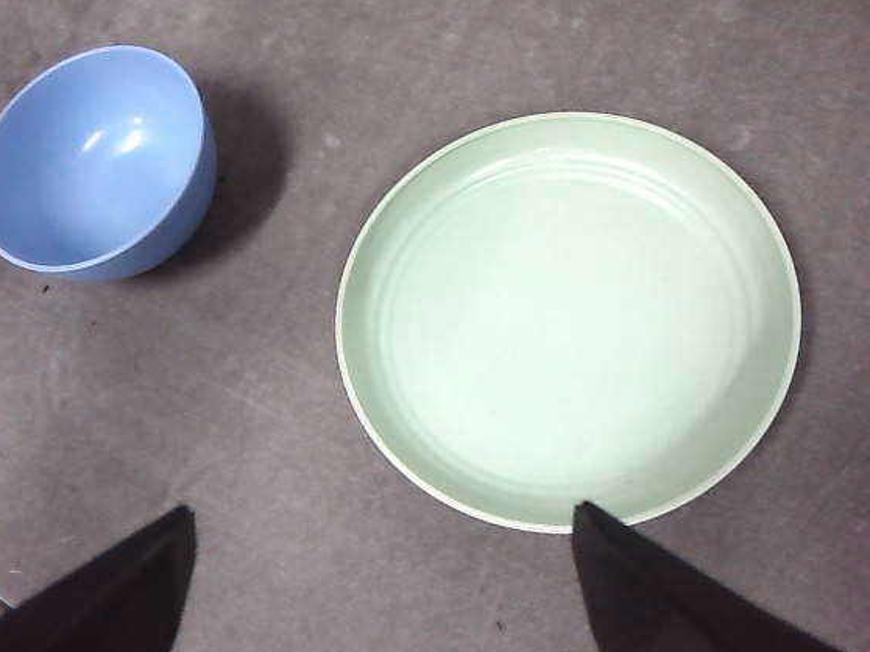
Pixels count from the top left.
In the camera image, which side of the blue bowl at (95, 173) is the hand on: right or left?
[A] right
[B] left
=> [A]
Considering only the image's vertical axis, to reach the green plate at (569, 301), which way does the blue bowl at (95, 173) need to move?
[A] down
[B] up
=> [A]
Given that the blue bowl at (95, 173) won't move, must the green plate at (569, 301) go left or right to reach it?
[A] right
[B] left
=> [B]
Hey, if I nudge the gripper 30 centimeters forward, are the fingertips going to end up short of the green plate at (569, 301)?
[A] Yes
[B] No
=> [B]
